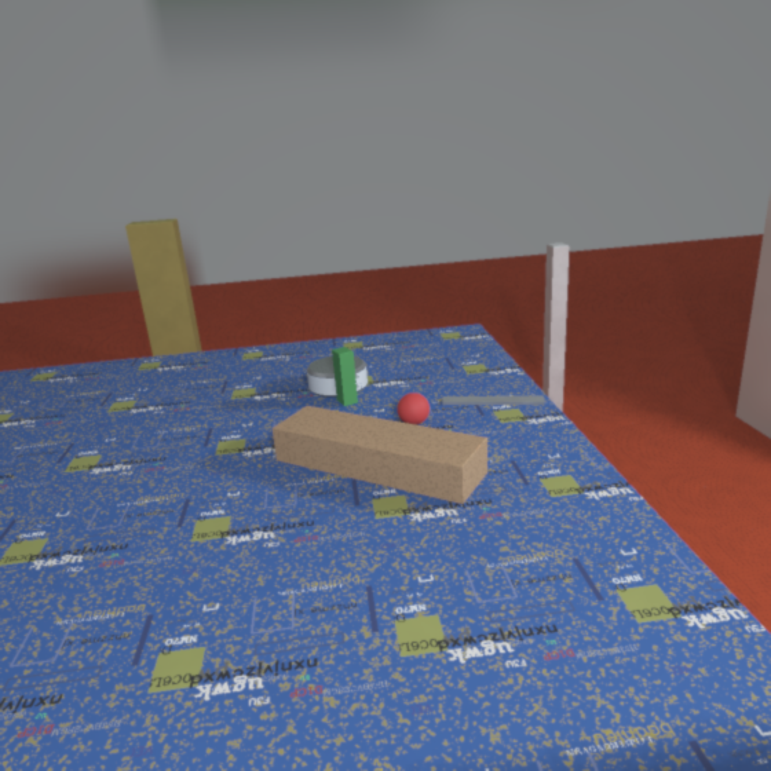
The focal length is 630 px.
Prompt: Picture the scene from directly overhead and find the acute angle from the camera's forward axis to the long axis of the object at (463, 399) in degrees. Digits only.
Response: 80

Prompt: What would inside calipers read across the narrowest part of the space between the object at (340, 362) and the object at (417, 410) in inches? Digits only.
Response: 3

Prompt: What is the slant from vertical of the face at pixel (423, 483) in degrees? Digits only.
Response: 0

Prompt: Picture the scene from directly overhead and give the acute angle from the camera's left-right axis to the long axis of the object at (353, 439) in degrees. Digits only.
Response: 29

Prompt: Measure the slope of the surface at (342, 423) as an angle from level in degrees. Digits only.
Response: 0

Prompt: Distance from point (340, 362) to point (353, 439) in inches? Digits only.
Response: 7

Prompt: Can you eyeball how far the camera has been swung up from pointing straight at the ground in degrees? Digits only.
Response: 68

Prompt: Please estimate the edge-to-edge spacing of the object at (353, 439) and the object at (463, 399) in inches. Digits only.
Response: 6

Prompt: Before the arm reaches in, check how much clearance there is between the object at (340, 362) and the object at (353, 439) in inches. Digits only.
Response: 4

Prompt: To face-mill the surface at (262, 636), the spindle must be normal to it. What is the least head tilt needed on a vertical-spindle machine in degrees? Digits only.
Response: 0

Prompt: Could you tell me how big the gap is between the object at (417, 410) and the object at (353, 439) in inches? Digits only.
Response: 2

